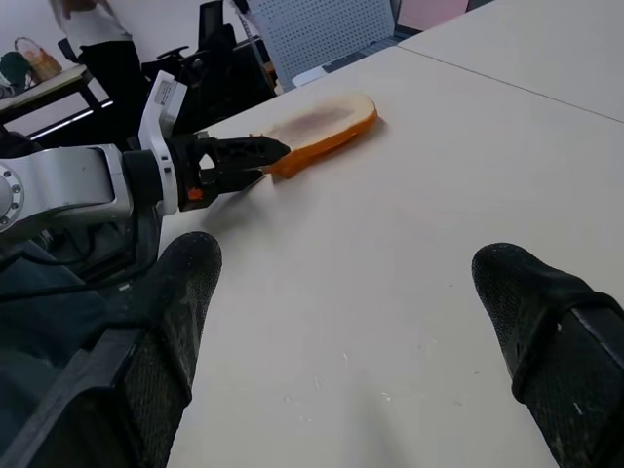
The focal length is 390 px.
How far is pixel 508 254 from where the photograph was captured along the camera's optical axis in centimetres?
9.3

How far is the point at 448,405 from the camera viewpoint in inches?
6.87

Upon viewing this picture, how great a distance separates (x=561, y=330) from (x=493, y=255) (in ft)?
0.099

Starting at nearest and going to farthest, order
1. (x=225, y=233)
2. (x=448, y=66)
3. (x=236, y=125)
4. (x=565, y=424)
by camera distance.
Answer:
(x=565, y=424), (x=225, y=233), (x=448, y=66), (x=236, y=125)

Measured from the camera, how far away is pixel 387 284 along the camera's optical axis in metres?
0.245

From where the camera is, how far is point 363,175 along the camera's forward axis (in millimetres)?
355

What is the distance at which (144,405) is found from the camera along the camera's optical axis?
2.47 inches

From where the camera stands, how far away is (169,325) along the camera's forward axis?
6.9 cm

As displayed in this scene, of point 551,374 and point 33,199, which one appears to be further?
point 33,199

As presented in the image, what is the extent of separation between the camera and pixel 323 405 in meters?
0.199

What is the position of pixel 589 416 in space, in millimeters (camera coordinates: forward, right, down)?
(62, 45, 29)

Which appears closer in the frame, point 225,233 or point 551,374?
point 551,374

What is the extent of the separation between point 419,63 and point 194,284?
0.531m

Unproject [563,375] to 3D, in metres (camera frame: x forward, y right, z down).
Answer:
(0.068, 0.045, 0.025)

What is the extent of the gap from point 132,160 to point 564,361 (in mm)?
326

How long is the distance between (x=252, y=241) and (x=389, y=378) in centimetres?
18.1

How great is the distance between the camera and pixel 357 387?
199mm

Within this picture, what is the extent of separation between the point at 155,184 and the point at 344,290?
7.26 inches

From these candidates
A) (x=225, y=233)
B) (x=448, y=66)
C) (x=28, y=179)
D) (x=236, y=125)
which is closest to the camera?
(x=28, y=179)

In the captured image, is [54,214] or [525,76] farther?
[525,76]

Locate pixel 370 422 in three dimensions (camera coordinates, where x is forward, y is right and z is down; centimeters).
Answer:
(18.3, 3.0, 8.9)

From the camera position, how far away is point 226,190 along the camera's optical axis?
38.0 cm
